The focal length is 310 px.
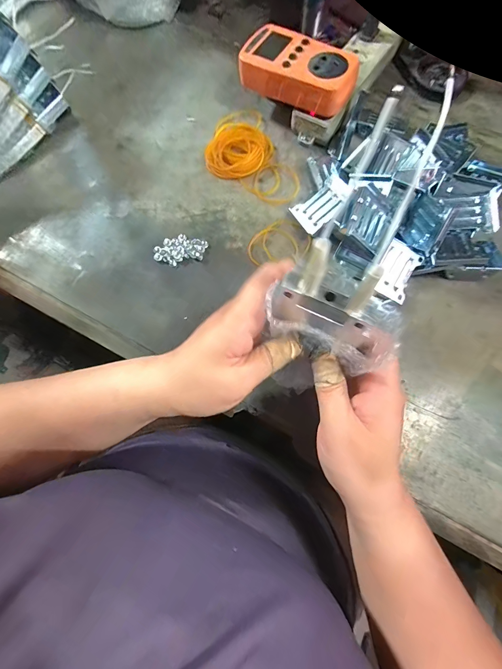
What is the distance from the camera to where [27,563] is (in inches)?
6.05

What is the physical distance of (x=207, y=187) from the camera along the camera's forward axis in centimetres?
36.1

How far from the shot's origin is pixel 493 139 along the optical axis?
1.242ft

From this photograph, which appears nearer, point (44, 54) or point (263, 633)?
point (263, 633)

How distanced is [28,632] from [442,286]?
40.1 cm

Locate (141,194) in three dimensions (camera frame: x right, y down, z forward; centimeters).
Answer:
(-12.9, -16.4, 35.9)

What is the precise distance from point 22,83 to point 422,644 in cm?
60.7

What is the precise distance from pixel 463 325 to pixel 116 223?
39.3cm

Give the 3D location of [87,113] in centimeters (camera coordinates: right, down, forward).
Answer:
(-20.8, -28.1, 38.8)

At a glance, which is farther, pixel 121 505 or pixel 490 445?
pixel 490 445

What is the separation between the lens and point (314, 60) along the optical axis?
32.5 centimetres

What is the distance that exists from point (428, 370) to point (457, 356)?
34mm

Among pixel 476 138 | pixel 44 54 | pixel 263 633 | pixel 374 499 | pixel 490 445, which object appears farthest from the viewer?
pixel 476 138

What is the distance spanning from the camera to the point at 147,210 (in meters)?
0.35

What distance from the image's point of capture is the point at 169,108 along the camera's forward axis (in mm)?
392

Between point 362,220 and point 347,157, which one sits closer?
point 362,220

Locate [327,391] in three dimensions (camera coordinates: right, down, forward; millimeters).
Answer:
(52, 39, 210)

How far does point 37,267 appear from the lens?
333 millimetres

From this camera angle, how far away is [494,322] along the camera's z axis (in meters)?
0.32

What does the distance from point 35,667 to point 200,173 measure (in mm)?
408

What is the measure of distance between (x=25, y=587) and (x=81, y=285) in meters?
0.26

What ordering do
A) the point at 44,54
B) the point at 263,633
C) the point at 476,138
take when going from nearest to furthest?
the point at 263,633 → the point at 44,54 → the point at 476,138

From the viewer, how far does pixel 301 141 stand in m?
0.37
